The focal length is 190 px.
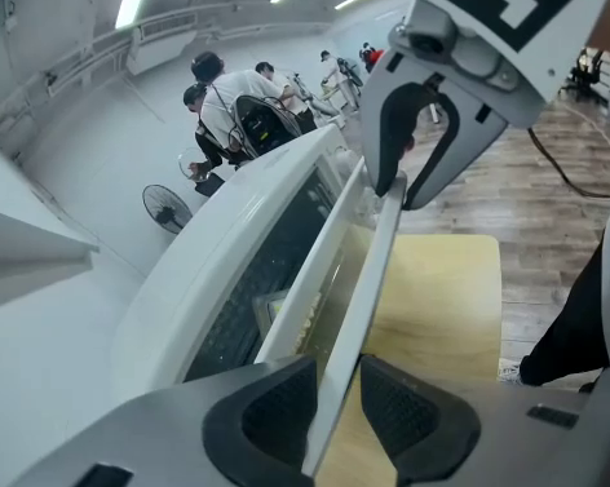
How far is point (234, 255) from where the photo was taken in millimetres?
151

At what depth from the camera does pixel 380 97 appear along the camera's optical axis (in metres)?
0.116

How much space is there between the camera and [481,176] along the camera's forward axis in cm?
115.9

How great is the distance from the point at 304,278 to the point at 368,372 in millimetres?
72

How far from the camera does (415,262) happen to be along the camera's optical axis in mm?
338

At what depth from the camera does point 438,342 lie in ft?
0.742

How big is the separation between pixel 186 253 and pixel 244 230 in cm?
10.6

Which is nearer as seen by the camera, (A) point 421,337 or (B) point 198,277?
(B) point 198,277

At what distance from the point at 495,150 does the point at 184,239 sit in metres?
2.284

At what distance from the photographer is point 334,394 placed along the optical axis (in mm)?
85

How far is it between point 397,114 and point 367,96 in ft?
0.090

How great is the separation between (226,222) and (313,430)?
0.185m

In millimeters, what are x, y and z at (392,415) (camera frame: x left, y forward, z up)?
(-35, 59, -72)

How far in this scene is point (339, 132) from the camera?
0.265m

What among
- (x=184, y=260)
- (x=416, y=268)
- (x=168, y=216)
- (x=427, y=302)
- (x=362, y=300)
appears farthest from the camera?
(x=168, y=216)

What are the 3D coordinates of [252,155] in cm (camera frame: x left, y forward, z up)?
(32.3, 114.7, 53.3)

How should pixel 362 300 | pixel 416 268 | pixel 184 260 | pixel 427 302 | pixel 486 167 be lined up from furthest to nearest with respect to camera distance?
pixel 486 167 > pixel 416 268 > pixel 427 302 > pixel 184 260 > pixel 362 300

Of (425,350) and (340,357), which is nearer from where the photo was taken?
(340,357)

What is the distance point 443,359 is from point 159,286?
0.390 metres

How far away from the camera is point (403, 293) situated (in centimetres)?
31.3

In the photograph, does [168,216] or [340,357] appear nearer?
[340,357]

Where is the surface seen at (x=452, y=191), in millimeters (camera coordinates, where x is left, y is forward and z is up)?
(-1126, 1241, 431)

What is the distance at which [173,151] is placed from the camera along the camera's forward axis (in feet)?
8.130
